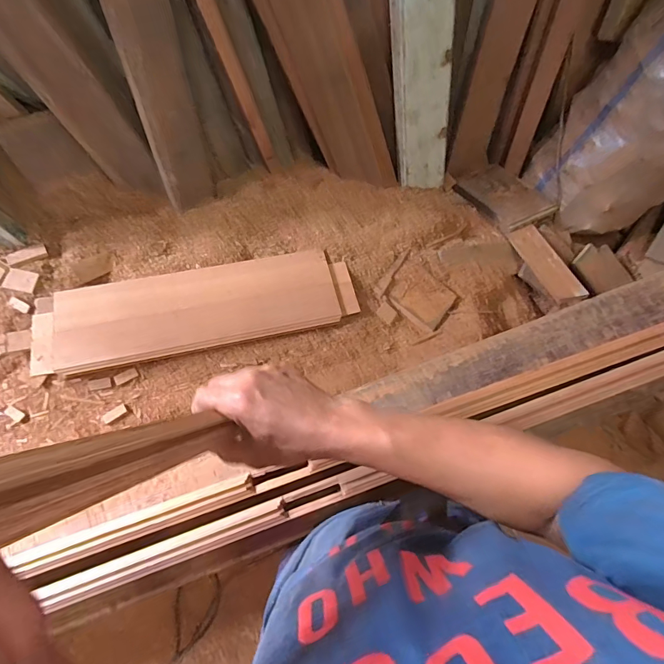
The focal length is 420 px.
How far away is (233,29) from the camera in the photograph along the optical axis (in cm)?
92.6

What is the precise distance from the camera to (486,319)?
1.09m

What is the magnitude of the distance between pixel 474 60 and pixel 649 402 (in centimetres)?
127.1

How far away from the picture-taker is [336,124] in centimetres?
104.4

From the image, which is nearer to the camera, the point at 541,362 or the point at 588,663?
the point at 588,663

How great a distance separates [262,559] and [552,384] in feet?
3.73

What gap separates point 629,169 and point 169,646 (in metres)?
1.93

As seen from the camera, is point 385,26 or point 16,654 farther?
point 385,26

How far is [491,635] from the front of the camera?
23.7 centimetres

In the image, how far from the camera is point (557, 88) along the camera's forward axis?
1220 mm

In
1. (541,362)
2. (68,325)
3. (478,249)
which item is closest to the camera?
(541,362)

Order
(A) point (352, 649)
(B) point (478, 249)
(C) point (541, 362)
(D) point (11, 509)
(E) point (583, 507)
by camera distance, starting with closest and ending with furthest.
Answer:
(D) point (11, 509), (A) point (352, 649), (E) point (583, 507), (C) point (541, 362), (B) point (478, 249)

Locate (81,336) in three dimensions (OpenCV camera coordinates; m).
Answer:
(-0.540, 0.010, 0.911)

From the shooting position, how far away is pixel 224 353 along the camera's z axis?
955 millimetres

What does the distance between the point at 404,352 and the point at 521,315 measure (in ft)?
1.41

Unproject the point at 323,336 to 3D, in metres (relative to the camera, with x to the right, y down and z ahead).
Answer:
(-0.020, 0.011, 0.984)

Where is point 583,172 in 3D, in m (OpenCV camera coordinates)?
(0.701, -0.443, 1.177)

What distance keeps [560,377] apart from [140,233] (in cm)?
99.0

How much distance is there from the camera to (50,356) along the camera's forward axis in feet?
2.90

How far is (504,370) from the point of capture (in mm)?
771

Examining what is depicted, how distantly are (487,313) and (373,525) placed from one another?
0.75 meters

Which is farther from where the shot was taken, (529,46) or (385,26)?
(529,46)

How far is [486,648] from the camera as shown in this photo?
0.756 feet
